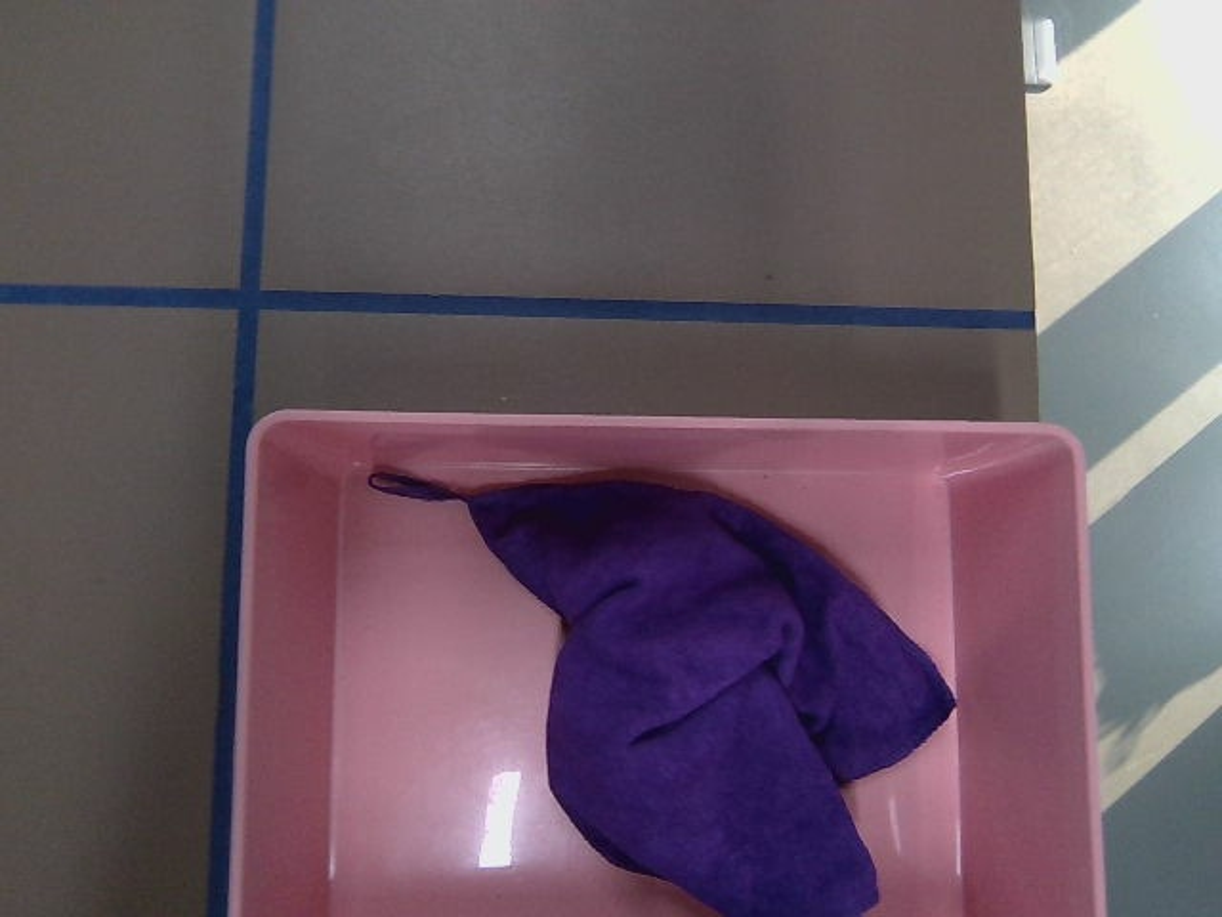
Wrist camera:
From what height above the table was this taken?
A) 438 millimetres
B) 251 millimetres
A
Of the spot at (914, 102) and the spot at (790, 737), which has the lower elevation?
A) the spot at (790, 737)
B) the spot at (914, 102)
B
